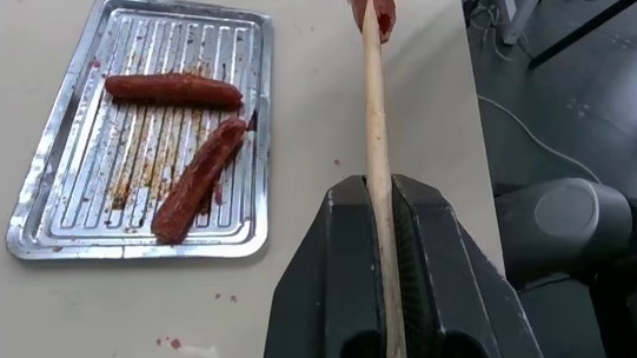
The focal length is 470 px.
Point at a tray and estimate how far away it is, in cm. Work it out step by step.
Location: (110, 159)
Edges: (47, 126), (269, 132)
Size in the image = sqrt((269 - 47)^2 + (132 - 126)^2) = 222 px
True size ≈ 13.7 cm
Distance = focal length * true size / size in the image = 470 * 13.7 / 222 = 29.0 cm
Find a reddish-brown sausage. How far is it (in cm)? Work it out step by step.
Location: (172, 220)
Edges: (185, 171), (212, 187)
Size in the image = sqrt((212 - 185)^2 + (187 - 171)^2) = 31 px
True size ≈ 1.7 cm
Distance = focal length * true size / size in the image = 470 * 1.7 / 31 = 25.8 cm
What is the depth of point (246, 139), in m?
0.300
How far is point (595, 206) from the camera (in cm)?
40.5
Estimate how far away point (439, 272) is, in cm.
6.5
